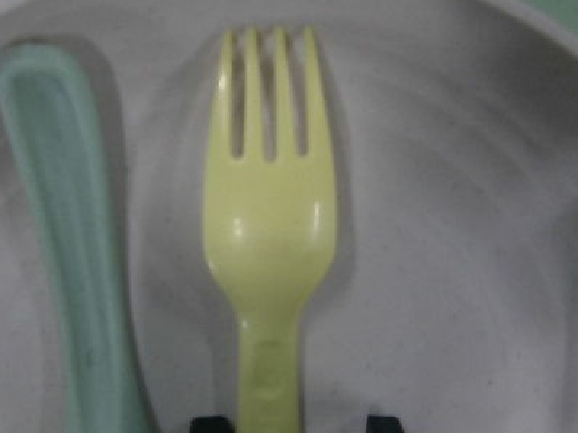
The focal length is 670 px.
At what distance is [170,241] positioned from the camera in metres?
0.14

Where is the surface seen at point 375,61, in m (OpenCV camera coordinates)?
(0.017, -0.030, 0.131)

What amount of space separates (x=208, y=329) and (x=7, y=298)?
43 mm

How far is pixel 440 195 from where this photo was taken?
144mm

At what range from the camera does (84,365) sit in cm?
14.2

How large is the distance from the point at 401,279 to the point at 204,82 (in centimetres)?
6.0

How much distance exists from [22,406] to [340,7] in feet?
0.35

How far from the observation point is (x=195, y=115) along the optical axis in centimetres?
13.5

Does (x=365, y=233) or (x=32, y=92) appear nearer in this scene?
(x=32, y=92)

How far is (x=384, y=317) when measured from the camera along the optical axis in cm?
14.9

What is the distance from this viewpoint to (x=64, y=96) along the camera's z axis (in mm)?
121

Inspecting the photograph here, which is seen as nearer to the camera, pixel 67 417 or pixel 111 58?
pixel 111 58

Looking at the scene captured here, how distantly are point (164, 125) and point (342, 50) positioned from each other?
0.125 feet

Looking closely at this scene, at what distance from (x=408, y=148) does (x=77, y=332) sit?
80 mm

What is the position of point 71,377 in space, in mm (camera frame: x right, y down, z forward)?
(-46, 34, 141)

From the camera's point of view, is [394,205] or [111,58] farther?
[394,205]

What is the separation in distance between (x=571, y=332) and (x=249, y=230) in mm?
80

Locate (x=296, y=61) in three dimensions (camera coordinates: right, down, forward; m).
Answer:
(0.001, -0.029, 0.127)

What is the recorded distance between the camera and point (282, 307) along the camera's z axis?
135mm

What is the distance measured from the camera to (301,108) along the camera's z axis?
0.420ft

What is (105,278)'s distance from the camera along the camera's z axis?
138mm
